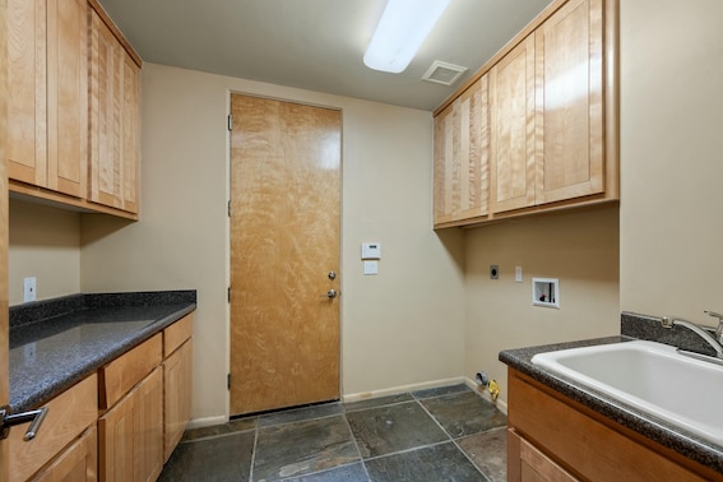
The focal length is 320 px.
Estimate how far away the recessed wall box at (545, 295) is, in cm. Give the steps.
Edge pixels: (546, 277), (546, 307)
Physical size ≈ 18.7 cm
Size in the image = 307 − 277 = 30 px
Distance from the camera = focal length × physical size ÷ size in the image = 320 × 18.7 ÷ 30 = 199.5 cm
